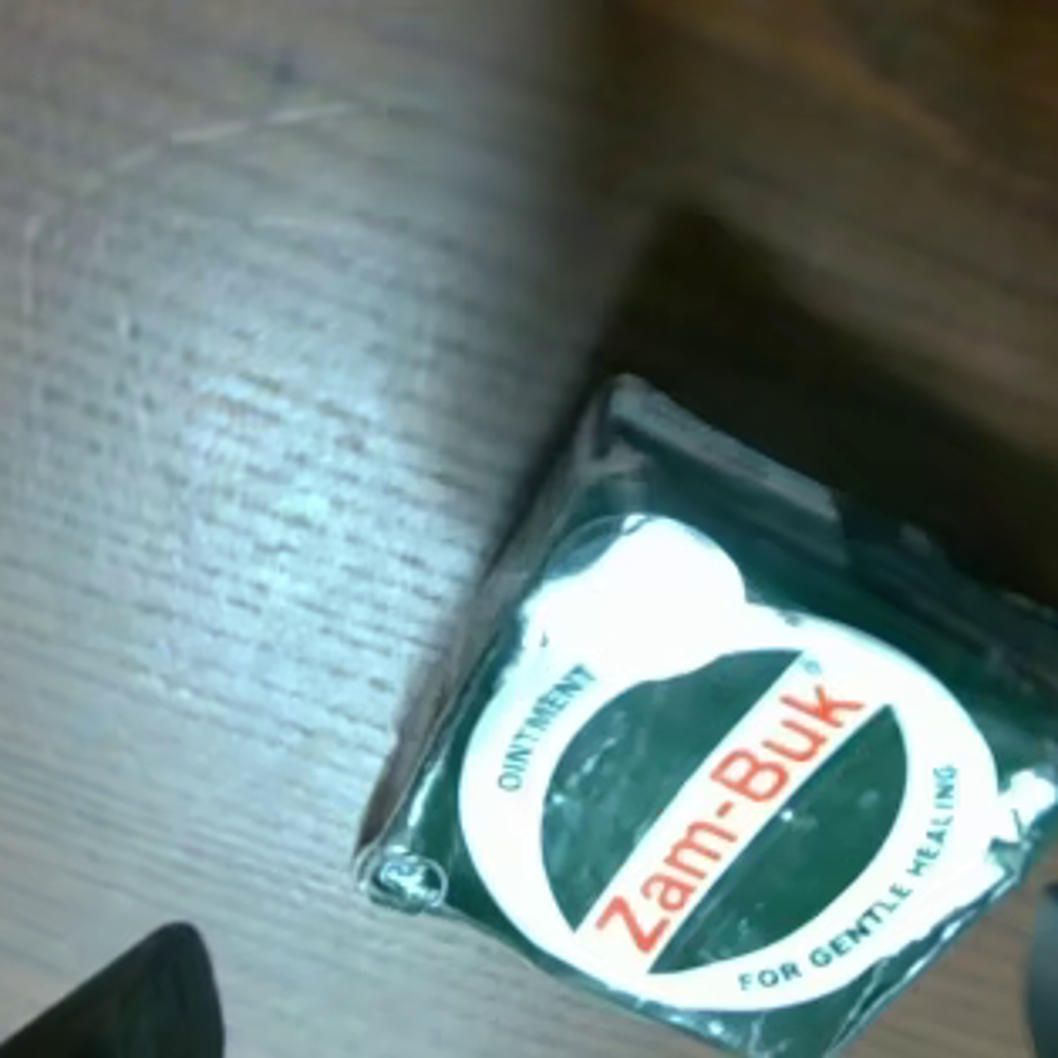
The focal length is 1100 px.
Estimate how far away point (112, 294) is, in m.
0.11
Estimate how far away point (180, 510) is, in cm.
12.6
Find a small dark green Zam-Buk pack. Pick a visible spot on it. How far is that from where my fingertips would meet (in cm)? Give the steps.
Where the fingertips would meet: at (591, 1003), depth ≈ 9.5 cm
Small dark green Zam-Buk pack: at (763, 739), depth ≈ 10.4 cm
Forward = object depth − fingertip depth = 10.4 − 9.5 = 0.9 cm
Right of the fingertips ≈ 1.6 cm
Down from the fingertips ≈ -2.2 cm
Straight-line distance = √(forward² + right² + down²) = √(0.9² + 1.6² + (-2.2)²) = 2.9 cm
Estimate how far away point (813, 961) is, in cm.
11.6
